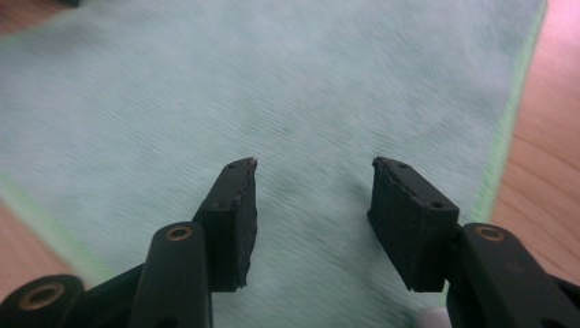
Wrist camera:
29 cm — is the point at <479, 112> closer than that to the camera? Yes.
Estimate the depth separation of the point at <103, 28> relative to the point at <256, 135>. 4.5 cm.
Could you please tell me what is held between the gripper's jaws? Nothing appears to be held between the jaws.
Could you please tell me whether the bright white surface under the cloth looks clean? The surface under the cloth is actually brown with a wood-like grain, rather than bright white.
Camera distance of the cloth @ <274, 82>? 14.9 cm.
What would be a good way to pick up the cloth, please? Please pinch a small fold of the cloth near an edge or corner and lift it gently.
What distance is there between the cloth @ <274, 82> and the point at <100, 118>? 8.6 cm.
